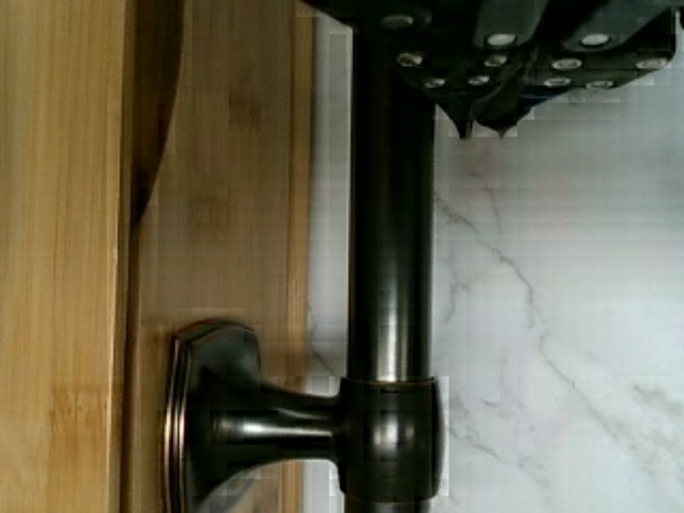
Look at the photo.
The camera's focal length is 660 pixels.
> What's the depth to the point at <58, 112>? Use inches.
5.5
> How far does the camera sit from the point at <112, 387>? Use inches.
5.3
> What distance is the point at <682, 231> from the camera at? Use inches.
8.8
> how far the point at <479, 281> from the point at <112, 387>
Use inches.
5.7
> Does the camera see the point at <45, 304> from a shorter distance than the point at <479, 281>? Write 1 for yes and 0 for no.
1
> From the point at <682, 231>, how far is the point at <58, 112>? Use inches.
7.7
> How far away from the viewer does the point at <591, 370> sit? Use inches.
9.1
